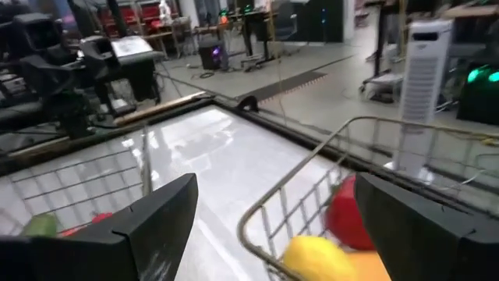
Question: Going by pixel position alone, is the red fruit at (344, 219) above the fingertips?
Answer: No

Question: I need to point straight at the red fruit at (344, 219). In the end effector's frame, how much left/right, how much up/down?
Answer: 0.073 m right, then 0.093 m down

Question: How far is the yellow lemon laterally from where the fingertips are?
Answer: 0.037 m right

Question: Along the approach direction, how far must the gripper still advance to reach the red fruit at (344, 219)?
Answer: Approximately 0.098 m

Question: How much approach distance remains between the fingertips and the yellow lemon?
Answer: Approximately 0.054 m

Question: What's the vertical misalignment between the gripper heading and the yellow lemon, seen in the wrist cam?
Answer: 0.095 m down

